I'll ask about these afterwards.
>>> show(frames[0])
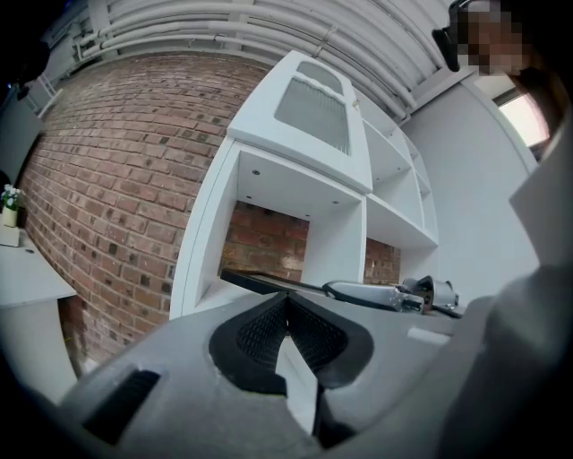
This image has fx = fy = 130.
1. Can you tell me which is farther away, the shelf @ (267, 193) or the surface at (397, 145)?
Probably the surface at (397, 145).
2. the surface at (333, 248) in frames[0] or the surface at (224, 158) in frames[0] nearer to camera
The surface at (224, 158) in frames[0], it seems.
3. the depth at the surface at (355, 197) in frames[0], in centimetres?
The depth is 25.9 centimeters.
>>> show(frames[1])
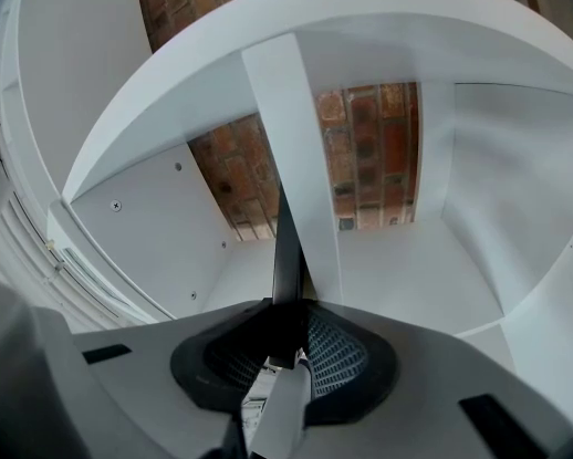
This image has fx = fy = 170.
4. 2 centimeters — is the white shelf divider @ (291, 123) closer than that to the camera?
nope
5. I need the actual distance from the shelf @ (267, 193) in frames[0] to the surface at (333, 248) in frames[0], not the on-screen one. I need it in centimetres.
About 20.7 centimeters, straight-line.
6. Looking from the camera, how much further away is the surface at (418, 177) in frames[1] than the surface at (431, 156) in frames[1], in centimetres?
Around 3.3 centimeters, I think.
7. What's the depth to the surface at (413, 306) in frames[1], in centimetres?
Maybe 17.9 centimeters.
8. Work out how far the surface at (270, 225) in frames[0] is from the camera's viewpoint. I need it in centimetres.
Close to 50.0 centimeters.
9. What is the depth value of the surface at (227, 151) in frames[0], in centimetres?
It's about 17.8 centimeters away.
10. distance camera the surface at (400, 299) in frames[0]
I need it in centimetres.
Approximately 10.8 centimeters.
